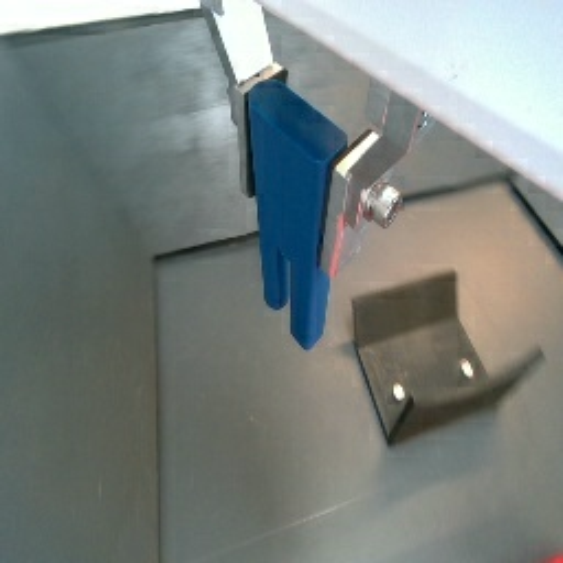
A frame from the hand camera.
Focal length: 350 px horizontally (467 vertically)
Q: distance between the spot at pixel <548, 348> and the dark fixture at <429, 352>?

13.4 centimetres

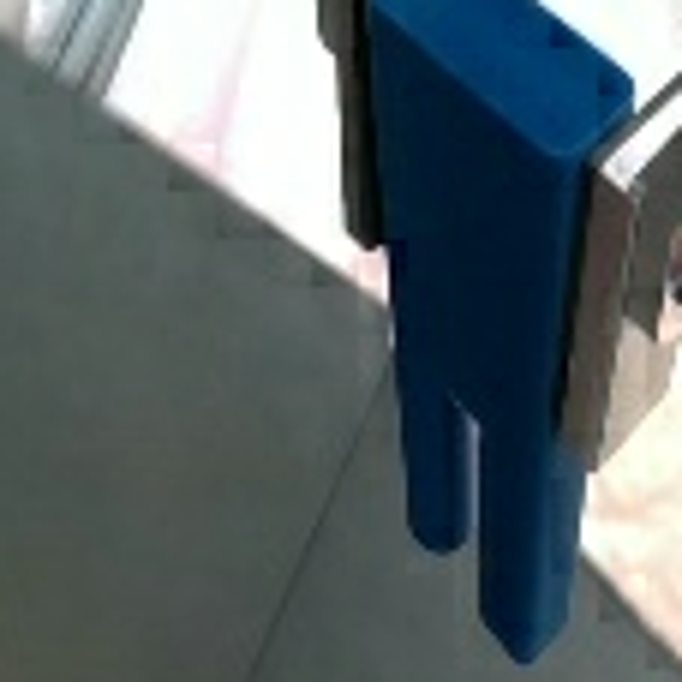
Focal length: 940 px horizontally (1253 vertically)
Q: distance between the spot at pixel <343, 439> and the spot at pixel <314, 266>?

6.9 centimetres

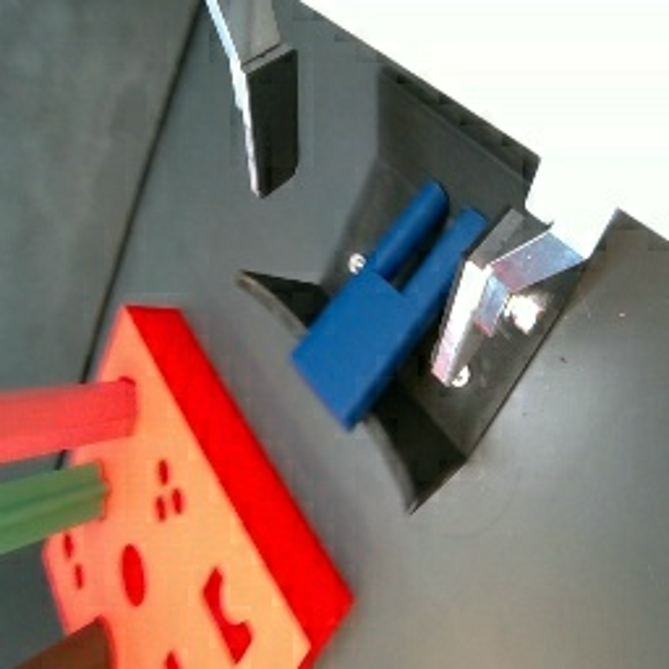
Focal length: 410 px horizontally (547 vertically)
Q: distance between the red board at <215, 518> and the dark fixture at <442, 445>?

14.4 centimetres

